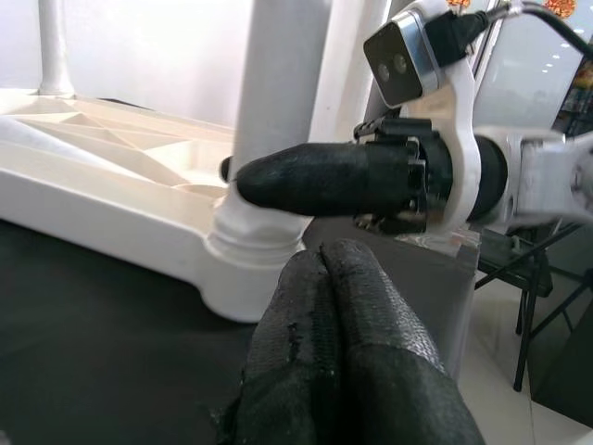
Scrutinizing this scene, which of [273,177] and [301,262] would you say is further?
[273,177]

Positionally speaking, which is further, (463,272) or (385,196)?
(463,272)

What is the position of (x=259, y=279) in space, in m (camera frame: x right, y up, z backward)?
(-0.024, -0.034, -0.223)

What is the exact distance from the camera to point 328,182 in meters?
0.17

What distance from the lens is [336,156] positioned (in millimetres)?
171

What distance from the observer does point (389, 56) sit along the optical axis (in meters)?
0.19

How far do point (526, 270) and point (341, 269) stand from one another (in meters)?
1.11

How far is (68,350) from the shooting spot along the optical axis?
189mm

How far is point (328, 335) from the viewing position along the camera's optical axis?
0.06 metres

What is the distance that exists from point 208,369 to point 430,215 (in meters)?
0.14

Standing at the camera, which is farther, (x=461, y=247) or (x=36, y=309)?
(x=461, y=247)

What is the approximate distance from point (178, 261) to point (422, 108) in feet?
0.57

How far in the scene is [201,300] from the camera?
246mm

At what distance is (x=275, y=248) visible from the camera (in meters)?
0.22

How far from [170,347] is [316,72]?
16.6cm

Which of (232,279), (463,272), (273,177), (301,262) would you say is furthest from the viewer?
(463,272)

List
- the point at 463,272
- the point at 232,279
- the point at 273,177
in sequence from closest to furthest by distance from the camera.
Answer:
the point at 273,177 → the point at 232,279 → the point at 463,272

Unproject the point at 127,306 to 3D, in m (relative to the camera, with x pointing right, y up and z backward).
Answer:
(-0.105, -0.051, -0.227)

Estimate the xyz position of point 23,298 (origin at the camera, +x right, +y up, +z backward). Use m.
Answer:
(-0.162, -0.045, -0.219)

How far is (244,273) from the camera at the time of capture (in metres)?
0.22

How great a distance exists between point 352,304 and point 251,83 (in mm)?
160

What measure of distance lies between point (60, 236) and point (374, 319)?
0.28 metres

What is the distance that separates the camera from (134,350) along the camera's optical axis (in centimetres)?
19.7
